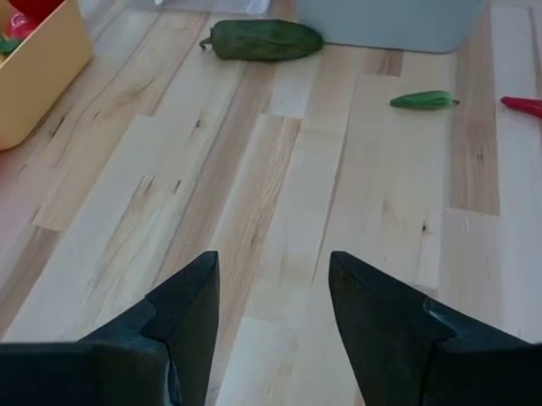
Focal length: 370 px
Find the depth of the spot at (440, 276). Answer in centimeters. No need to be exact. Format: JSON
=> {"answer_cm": 28}
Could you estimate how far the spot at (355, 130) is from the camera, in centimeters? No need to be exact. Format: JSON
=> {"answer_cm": 36}
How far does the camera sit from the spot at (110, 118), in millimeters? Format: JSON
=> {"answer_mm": 382}
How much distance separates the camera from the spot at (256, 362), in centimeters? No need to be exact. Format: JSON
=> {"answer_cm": 25}
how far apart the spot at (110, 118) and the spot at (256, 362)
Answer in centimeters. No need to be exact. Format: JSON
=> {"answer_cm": 29}
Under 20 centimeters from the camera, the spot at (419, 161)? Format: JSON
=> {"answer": false}
